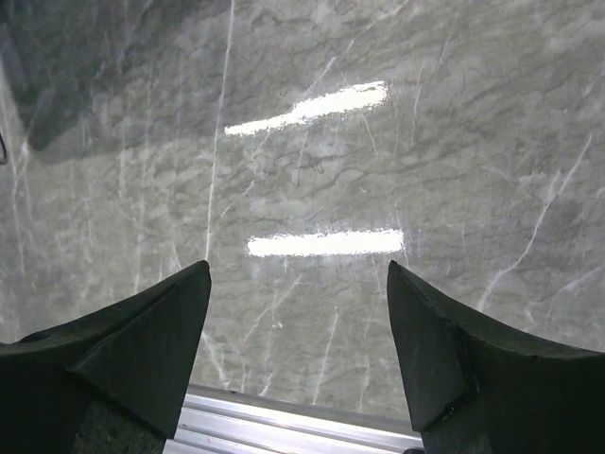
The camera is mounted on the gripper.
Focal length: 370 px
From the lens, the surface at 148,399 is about 10 cm away.
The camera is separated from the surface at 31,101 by 38 cm.
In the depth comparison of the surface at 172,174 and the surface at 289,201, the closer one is the surface at 289,201.
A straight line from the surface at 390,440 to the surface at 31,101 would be 47 cm long.
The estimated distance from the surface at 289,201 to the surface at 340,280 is 7 cm.
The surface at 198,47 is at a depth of 28 cm.
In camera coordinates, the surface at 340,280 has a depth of 27 cm.
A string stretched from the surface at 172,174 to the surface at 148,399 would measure 25 cm.
